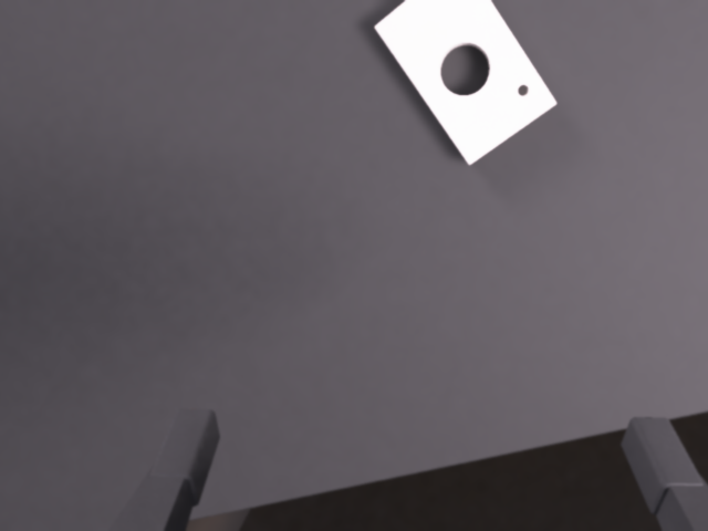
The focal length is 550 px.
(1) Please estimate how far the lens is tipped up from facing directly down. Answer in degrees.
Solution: 20 degrees
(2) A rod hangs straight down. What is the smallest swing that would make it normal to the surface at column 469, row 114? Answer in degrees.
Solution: 0 degrees
